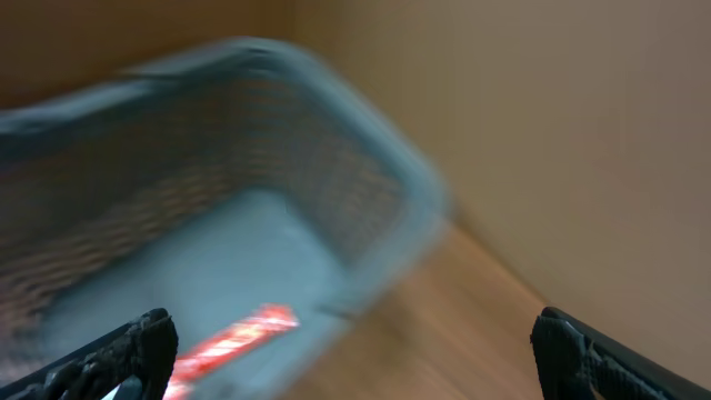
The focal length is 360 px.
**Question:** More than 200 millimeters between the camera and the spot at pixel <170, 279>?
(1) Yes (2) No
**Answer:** 1

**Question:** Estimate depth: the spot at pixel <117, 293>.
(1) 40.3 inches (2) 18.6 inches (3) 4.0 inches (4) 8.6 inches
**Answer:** 2

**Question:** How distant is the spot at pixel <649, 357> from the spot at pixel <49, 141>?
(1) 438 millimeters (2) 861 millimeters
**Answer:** 2

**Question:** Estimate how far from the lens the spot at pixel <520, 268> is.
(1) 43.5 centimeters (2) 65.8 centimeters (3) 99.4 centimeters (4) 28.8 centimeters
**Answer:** 2

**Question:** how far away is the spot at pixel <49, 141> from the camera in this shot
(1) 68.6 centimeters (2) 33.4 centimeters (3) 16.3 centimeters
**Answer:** 2

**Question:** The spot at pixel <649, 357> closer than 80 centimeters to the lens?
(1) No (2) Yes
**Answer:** 2

